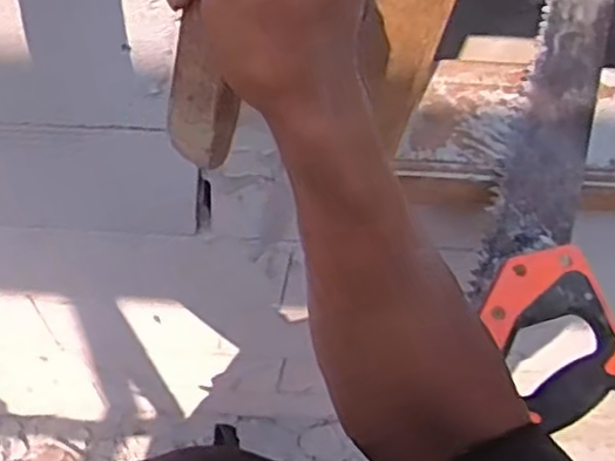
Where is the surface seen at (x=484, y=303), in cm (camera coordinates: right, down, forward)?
(13.1, 5.4, 58.2)

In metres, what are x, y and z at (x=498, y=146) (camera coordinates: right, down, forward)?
(0.158, -0.072, 0.643)

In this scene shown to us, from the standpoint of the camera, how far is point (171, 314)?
989 millimetres

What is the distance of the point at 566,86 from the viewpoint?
68.1cm

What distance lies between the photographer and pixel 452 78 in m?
0.683

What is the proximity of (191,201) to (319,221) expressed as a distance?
0.422 metres

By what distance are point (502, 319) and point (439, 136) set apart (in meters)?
0.170

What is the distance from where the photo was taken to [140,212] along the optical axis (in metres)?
0.733

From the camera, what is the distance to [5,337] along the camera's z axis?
3.580 ft

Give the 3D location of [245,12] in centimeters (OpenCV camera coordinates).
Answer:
(-2.1, -7.3, 24.3)

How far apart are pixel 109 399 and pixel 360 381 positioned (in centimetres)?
106.6

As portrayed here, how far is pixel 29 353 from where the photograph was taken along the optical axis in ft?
3.742

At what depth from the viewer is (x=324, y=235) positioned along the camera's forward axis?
33.2cm

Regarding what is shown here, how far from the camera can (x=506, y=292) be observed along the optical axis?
1.908 ft

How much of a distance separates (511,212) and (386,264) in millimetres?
300

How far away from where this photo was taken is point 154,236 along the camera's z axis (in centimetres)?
79.2

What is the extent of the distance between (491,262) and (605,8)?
29.9 cm

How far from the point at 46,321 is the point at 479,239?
0.656 meters
